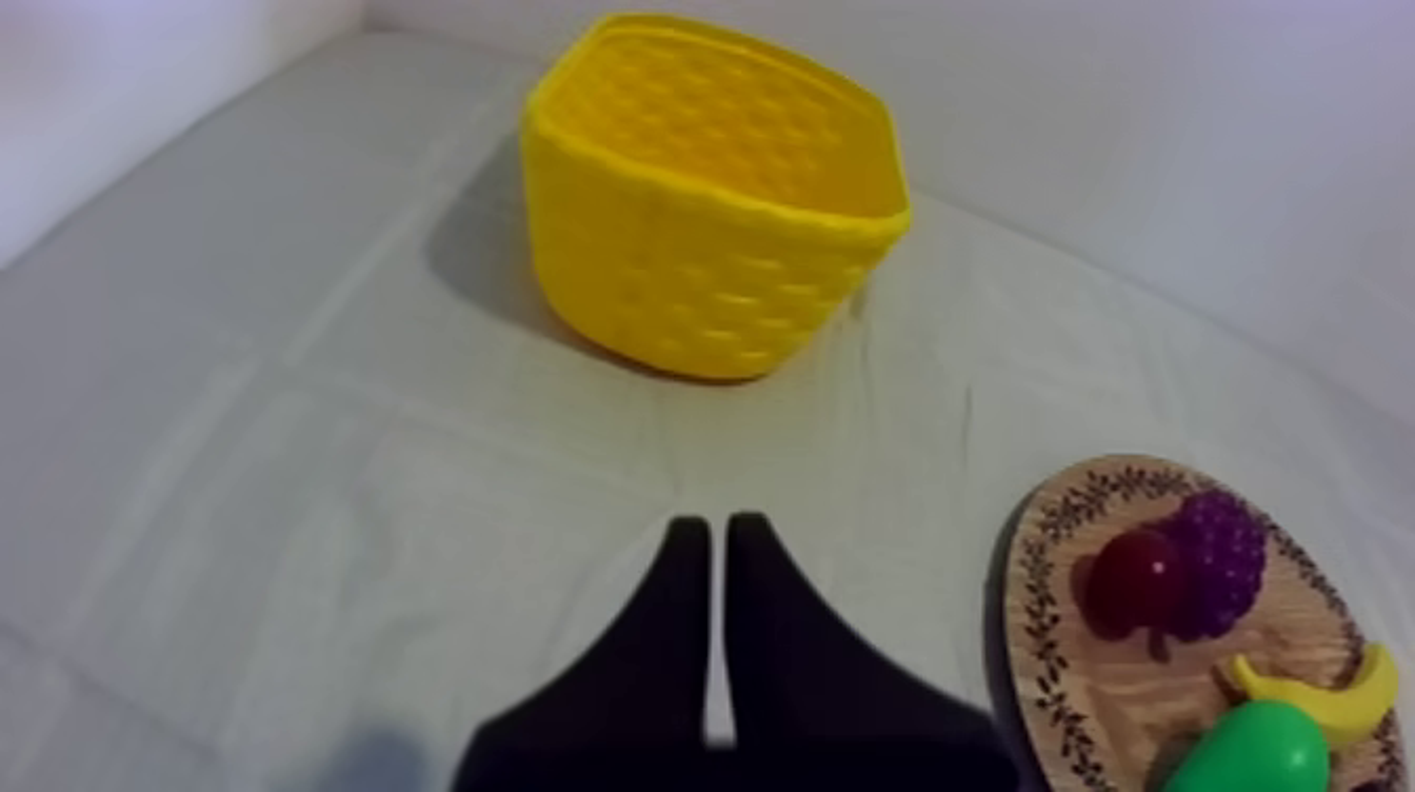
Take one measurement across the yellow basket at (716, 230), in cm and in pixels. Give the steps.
Real size ≈ 17.7 cm
Edge pixels: (521, 134), (873, 269)
Size in pixels = √((873 − 521)² + (269 − 134)²) = 377 px
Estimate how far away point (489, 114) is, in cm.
58.8
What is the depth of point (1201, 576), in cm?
35.7
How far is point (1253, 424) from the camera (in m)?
0.575
